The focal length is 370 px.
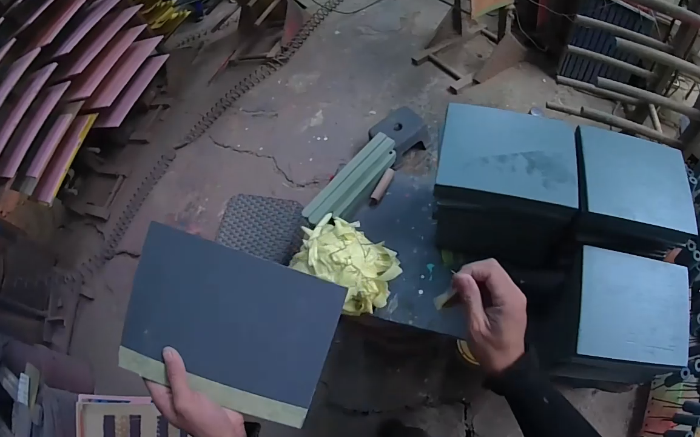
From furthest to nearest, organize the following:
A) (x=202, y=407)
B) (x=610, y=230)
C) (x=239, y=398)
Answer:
(x=610, y=230), (x=239, y=398), (x=202, y=407)

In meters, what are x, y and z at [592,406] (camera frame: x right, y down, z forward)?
(1.005, 0.740, 1.141)

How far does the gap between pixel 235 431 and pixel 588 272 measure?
0.484m

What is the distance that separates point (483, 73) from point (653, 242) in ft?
5.916

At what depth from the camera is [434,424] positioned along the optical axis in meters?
1.244

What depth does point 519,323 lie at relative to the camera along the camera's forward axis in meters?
0.336

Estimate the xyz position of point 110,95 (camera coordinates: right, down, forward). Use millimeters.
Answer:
(-1533, -840, 1955)

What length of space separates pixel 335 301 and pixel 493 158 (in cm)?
31.4

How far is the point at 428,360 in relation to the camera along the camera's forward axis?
1321mm

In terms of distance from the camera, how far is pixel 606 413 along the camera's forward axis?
1089 mm

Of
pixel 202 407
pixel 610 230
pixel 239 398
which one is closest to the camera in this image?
pixel 202 407

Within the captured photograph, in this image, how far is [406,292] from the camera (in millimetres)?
692

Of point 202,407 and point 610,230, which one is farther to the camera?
point 610,230

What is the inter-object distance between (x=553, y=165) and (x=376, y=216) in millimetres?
391

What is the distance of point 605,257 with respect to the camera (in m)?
0.442

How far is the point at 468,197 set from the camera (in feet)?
1.662

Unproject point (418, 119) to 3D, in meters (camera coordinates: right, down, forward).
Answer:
(0.353, -0.520, 1.873)

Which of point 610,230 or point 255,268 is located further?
point 610,230

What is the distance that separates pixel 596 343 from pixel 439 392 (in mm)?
1063

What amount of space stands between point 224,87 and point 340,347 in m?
2.064

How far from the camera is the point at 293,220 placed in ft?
3.988

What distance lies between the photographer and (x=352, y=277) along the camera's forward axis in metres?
0.574
